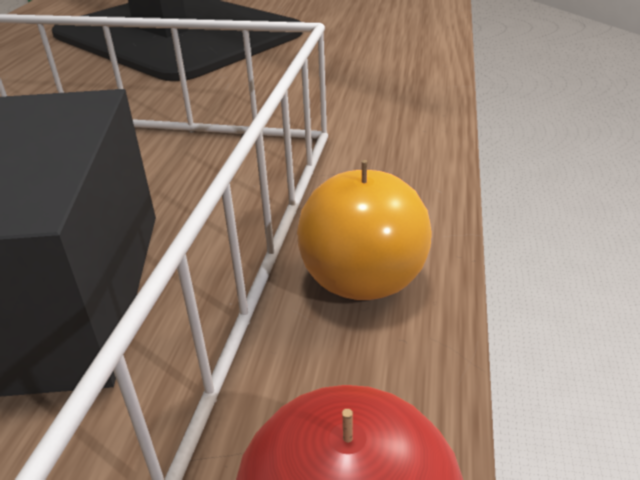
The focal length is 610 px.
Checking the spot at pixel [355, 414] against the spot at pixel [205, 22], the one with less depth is the spot at pixel [355, 414].
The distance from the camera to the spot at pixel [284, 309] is 29 cm.
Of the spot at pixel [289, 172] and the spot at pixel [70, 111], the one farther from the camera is the spot at pixel [289, 172].
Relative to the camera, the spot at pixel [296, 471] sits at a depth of 15 cm.
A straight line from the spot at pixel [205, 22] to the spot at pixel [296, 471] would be 31 cm long.
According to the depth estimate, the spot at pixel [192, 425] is 23 cm from the camera.
